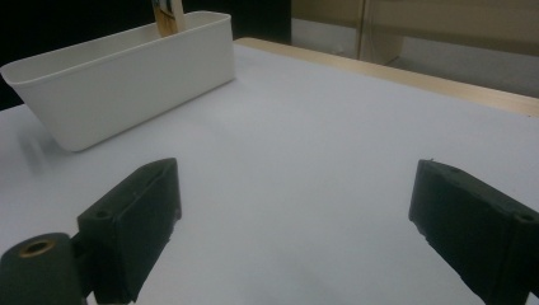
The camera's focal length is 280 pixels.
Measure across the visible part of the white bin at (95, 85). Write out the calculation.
Real span: about 25.3 cm
Edges: (32, 109), (232, 54)
Span in the image = sqrt((232 - 32)^2 + (109 - 54)^2) = 207 px
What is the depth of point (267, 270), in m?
0.196
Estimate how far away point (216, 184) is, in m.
0.268
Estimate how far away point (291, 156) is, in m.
0.290
